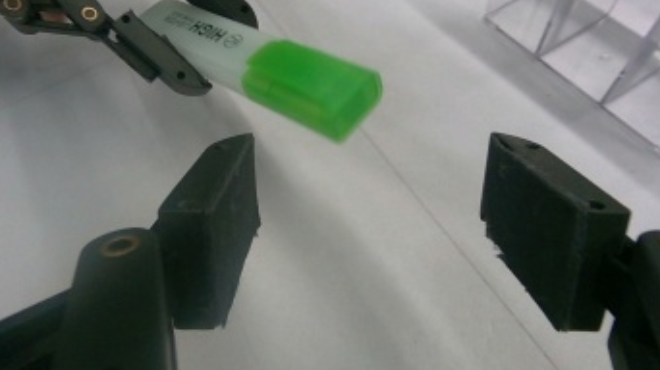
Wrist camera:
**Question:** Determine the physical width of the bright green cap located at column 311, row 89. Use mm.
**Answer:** The bright green cap located at column 311, row 89: about 23 millimeters.

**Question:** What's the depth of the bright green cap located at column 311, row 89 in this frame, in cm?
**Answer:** Around 12.5 centimeters.

